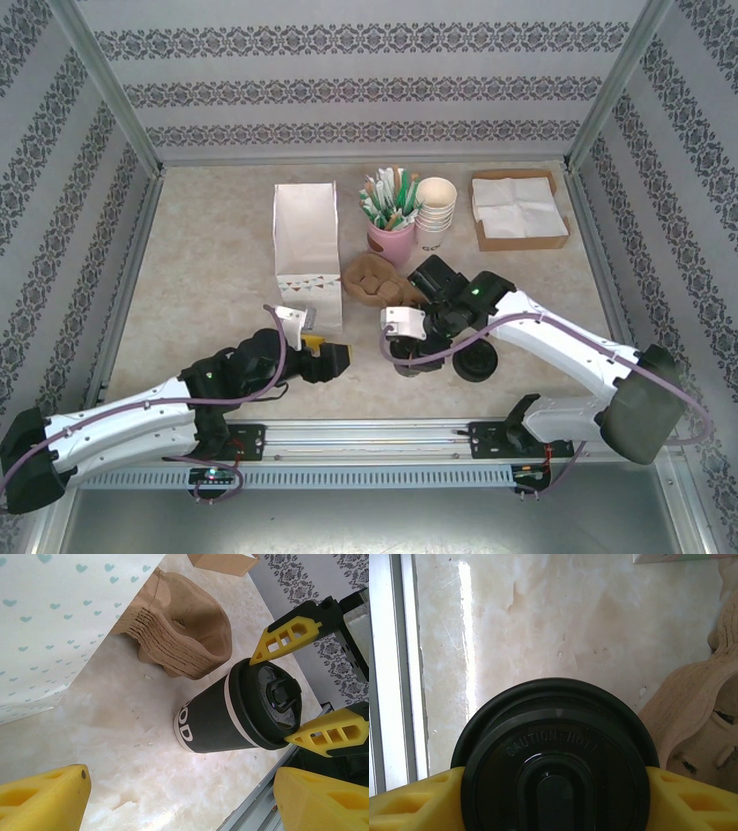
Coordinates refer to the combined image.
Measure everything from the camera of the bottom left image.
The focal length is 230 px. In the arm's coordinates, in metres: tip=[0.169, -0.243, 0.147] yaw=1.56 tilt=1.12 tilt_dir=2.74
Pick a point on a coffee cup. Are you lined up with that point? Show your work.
Coffee cup: at (213, 721)
Where the gripper would land if it went straight down: (81, 799)
Offset right in the image ≈ 0.080 m
Offset up in the image ≈ 0.065 m
Image right, in the arm's axes = (cos(yaw), sin(yaw)) = (cos(1.56), sin(1.56)) = (0.011, 1.000)
Image up, in the arm's axes = (-sin(yaw), cos(yaw)) = (-1.000, 0.011)
Move = offset right × image right + offset up × image up = 0.080 × (0.011, 1.000) + 0.065 × (-1.000, 0.011) = (-0.064, 0.081) m
Goal = tip + move = (0.169, -0.243) + (-0.064, 0.081) = (0.105, -0.162) m
Distance to move = √((-0.064)² + 0.081²) = 0.103 m
Lined up (within 0.02 m)? 0.103 ≥ 0.02, so no
